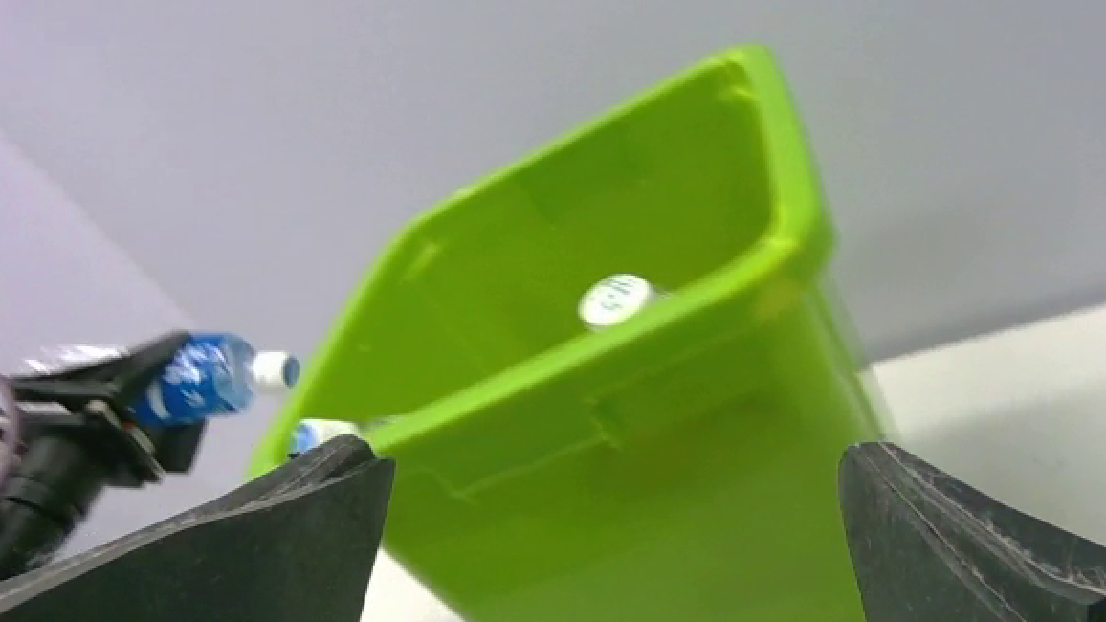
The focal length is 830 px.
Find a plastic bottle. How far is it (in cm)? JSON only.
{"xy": [219, 372], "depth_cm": 60.6}
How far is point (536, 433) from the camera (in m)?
0.34
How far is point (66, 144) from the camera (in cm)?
88.6
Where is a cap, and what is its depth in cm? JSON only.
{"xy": [276, 366], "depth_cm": 62.7}
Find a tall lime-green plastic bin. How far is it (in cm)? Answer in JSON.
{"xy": [619, 515], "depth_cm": 38.5}
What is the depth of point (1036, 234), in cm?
71.4
